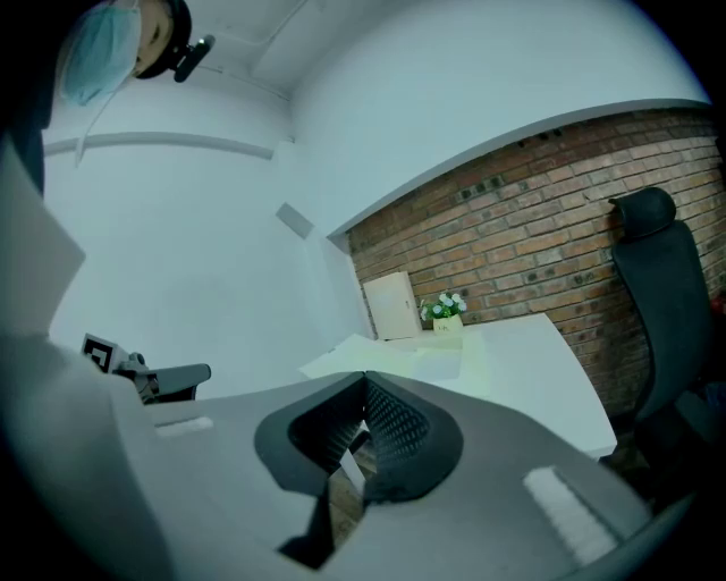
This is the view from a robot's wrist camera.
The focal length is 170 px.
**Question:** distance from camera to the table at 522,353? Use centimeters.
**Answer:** It's about 34.9 centimeters away.

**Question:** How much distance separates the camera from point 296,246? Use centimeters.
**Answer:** It's 97.5 centimeters away.

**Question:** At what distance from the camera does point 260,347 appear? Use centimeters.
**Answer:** 69.8 centimeters or so.

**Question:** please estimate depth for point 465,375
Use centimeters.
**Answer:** About 29.9 centimeters from the camera.

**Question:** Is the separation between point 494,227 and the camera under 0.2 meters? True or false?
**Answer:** False.

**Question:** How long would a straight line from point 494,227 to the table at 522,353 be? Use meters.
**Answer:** It's about 0.485 meters.

